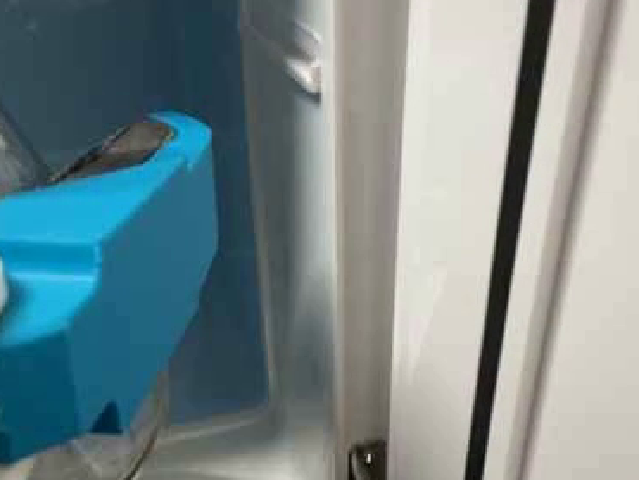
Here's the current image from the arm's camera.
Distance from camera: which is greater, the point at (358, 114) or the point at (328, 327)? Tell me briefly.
I think the point at (328, 327).
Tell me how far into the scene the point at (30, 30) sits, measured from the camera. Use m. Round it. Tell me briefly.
About 0.33 m from the camera.
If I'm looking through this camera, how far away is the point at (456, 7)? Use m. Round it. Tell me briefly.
I'd estimate 0.15 m.
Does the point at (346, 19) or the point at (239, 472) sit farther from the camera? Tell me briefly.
The point at (239, 472) is further.
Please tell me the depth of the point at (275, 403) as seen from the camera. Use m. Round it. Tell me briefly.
0.30 m from the camera.
